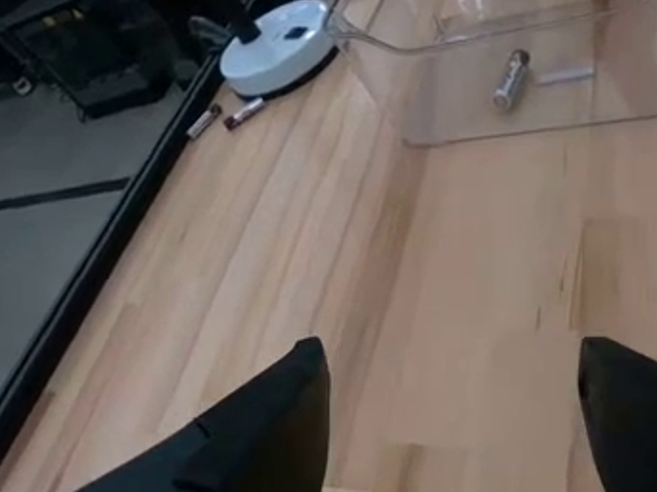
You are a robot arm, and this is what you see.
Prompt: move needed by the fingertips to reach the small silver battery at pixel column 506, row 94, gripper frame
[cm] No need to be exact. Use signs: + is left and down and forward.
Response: -6, -2, 31

